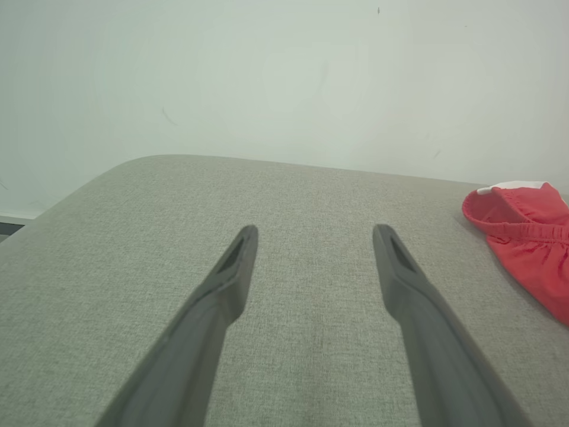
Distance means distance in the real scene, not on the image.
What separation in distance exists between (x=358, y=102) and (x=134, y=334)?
54.3 centimetres

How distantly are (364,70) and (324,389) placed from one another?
0.551 metres

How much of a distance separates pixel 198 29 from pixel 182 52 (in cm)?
5.1

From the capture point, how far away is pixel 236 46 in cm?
55.2

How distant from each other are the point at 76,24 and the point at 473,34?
2.414 feet

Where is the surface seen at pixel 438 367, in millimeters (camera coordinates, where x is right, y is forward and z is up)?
(35, 60, -35)

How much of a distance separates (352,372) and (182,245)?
0.607 ft

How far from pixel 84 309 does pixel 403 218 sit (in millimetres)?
314

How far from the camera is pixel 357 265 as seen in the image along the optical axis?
256mm

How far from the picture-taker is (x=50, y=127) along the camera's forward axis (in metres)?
0.657

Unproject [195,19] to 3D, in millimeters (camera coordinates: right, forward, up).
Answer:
(-159, 538, 351)

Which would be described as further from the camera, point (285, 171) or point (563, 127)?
point (563, 127)

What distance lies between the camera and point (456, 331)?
0.063 meters

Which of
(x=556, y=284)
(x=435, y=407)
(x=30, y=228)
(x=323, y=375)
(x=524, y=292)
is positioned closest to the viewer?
(x=435, y=407)

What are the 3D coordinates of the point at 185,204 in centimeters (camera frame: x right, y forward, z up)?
(-11.4, 34.5, 1.1)

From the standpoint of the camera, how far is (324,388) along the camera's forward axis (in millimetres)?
175

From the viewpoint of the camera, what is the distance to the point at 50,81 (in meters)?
0.612

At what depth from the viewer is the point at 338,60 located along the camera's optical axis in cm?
54.4

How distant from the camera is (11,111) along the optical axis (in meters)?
0.648

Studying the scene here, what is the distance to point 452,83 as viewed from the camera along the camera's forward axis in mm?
539

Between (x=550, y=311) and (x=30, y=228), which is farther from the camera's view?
(x=30, y=228)

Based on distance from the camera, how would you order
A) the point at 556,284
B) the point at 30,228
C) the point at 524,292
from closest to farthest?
the point at 556,284, the point at 524,292, the point at 30,228

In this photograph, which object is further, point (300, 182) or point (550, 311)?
point (300, 182)
